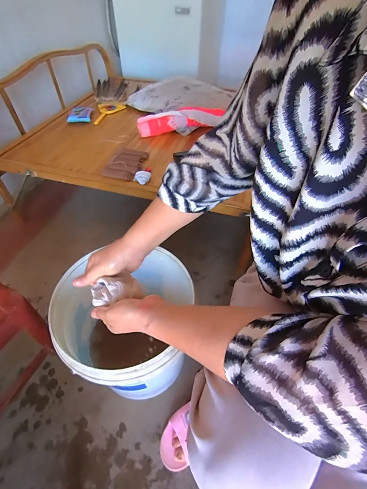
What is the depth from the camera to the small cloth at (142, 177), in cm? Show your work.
Edge pixels: (133, 177), (151, 177)
True span across the view ≈ 5.5 cm
Span in the image = 151 - 133 = 18 px
Focal length ≈ 250 px
Distance from the camera = focal length × true span / span in the image = 250 × 5.5 / 18 = 76.4 cm
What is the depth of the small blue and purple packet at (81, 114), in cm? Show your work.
Edge pixels: (69, 113), (92, 113)
True span across the view ≈ 10.6 cm
Span in the image = 92 - 69 = 23 px
Distance from the camera = focal length × true span / span in the image = 250 × 10.6 / 23 = 115.2 cm
